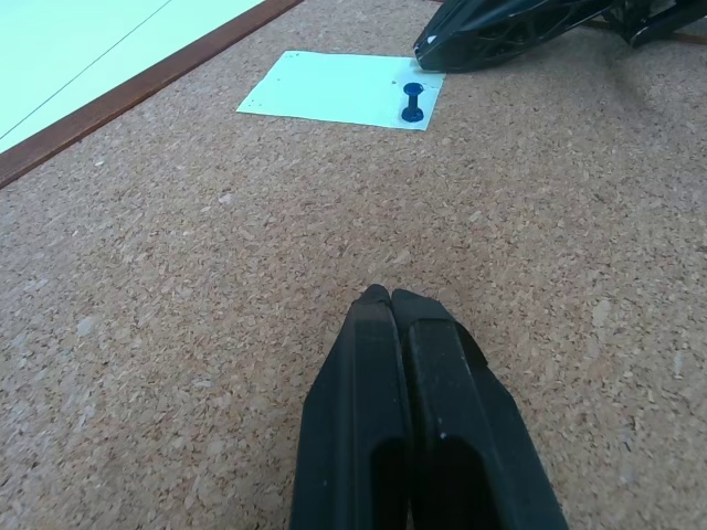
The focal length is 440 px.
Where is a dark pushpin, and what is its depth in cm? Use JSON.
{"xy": [413, 113], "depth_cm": 15.7}
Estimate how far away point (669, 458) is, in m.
0.082
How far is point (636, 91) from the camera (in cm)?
15.5
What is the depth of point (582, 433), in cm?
8.6
